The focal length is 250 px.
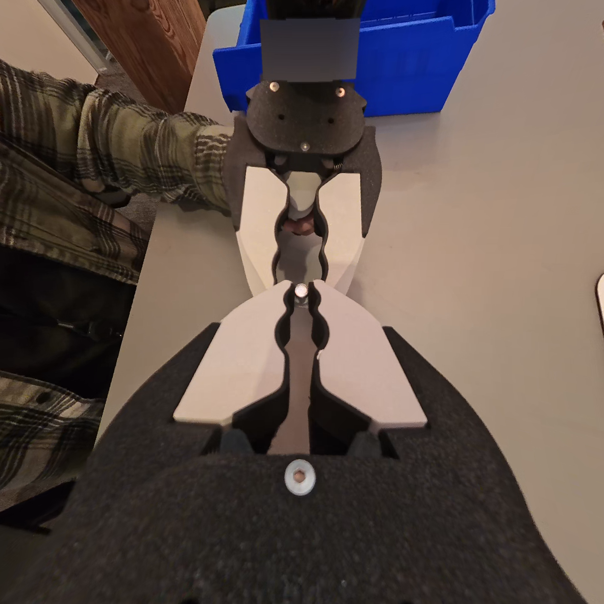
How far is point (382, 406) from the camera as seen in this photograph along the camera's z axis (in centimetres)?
6.7

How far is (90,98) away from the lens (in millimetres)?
277

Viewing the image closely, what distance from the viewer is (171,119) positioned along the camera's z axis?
10.43 inches

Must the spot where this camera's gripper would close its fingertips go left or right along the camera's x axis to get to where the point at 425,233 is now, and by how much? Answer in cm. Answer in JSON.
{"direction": "right", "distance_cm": 14.3}

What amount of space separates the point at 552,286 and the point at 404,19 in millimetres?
435

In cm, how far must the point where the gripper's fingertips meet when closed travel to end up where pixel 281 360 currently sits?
7.0

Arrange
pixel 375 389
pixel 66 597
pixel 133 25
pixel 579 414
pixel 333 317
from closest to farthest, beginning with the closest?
pixel 66 597, pixel 375 389, pixel 333 317, pixel 579 414, pixel 133 25

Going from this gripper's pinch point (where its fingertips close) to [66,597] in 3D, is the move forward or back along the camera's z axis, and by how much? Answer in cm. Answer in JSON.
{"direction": "back", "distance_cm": 10.8}

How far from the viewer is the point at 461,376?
24.9 cm

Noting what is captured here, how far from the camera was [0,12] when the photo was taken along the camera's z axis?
127.1 centimetres

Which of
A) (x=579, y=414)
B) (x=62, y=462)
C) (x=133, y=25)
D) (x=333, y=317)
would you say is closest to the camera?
(x=333, y=317)

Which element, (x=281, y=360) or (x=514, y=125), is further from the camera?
(x=514, y=125)

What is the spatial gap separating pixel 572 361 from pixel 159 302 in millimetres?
451

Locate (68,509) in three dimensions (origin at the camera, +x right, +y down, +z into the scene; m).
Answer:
(-0.044, 0.039, 0.047)

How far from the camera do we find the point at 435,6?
36.5cm

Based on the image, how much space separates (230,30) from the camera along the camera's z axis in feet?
1.457

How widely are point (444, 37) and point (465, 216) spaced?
0.570 feet

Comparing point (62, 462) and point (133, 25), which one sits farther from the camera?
point (133, 25)

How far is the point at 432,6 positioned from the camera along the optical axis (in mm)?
367

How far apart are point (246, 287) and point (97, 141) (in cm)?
23.1

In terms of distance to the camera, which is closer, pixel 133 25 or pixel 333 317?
pixel 333 317

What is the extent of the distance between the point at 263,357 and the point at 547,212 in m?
0.360

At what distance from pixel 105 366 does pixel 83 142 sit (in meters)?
0.271

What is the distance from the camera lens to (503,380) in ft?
0.795

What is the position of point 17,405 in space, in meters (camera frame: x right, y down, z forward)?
(-0.292, 0.106, 0.260)

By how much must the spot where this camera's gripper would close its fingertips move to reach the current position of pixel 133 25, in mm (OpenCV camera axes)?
(-343, -553, 371)

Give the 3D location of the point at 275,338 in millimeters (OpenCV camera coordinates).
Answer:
(-9, 13, 88)
